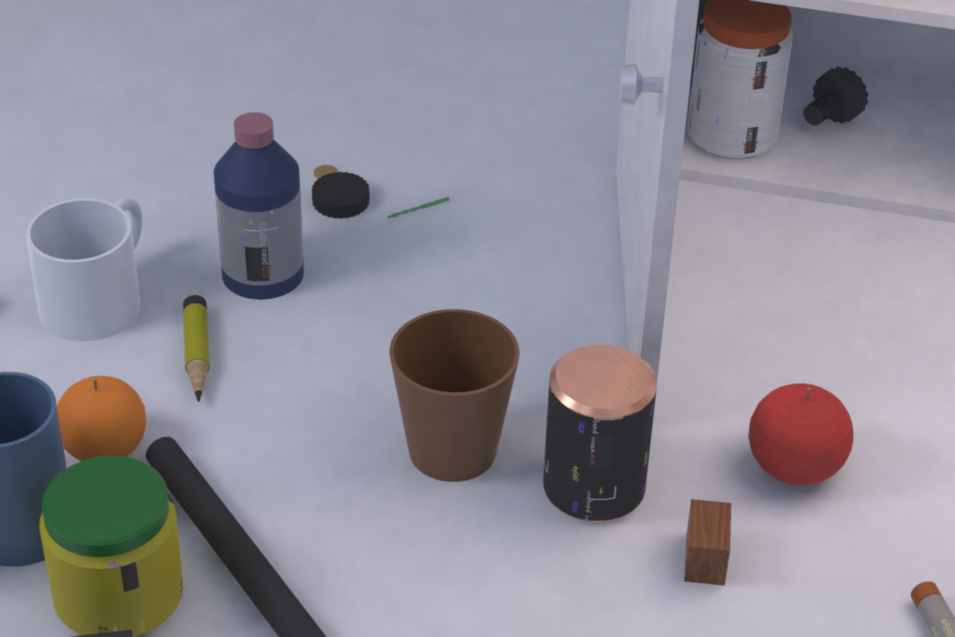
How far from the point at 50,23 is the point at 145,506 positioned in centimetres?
75.7

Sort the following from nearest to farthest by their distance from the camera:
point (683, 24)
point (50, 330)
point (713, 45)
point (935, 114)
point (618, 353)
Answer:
1. point (683, 24)
2. point (618, 353)
3. point (50, 330)
4. point (713, 45)
5. point (935, 114)

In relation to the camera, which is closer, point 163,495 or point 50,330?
point 163,495

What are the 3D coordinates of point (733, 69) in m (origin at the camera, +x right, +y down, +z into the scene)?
(0.215, -0.209, 1.648)

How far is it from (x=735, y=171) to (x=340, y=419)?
1.463ft

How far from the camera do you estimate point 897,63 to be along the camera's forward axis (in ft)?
5.96

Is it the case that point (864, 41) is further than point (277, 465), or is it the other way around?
point (864, 41)

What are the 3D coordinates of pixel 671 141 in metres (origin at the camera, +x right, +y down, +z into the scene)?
(0.129, -0.117, 1.301)

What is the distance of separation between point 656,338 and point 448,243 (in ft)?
0.91

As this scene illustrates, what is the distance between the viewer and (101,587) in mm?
1263

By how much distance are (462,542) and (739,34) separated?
0.52m

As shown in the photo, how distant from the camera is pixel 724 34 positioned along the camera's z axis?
163.6 centimetres

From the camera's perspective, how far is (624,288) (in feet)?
5.20

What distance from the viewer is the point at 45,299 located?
1516mm

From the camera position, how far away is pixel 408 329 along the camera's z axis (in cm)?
140.6

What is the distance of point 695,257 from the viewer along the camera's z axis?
5.337ft

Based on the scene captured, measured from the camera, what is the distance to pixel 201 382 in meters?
1.48
